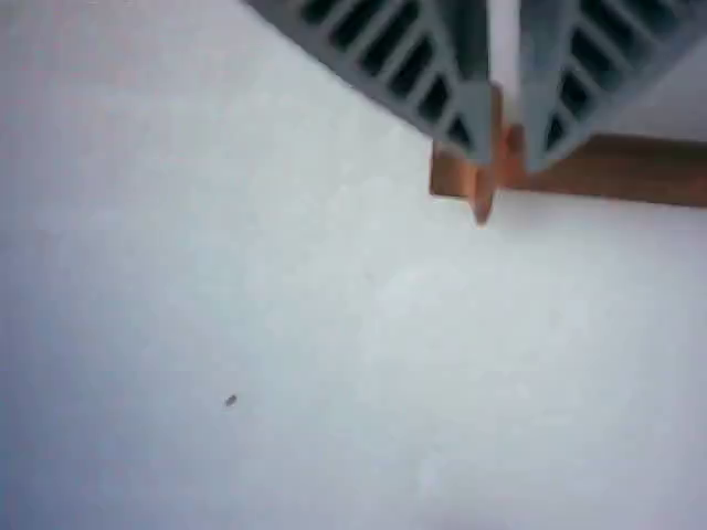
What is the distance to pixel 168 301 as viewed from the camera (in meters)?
0.230

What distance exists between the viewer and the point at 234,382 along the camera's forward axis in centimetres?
23.0

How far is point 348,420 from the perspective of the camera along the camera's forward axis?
0.229m

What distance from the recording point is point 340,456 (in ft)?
0.754

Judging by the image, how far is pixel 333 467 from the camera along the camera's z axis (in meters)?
0.230

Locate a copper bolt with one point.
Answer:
(483, 198)

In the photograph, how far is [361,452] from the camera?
229mm

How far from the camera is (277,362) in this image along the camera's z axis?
0.753ft

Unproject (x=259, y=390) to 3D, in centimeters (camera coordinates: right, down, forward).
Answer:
(-3.8, 6.0, 23.0)

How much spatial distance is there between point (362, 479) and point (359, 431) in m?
0.022

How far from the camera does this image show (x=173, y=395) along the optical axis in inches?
9.10

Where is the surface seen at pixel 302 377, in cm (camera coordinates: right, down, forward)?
(-1.8, 5.4, 22.9)
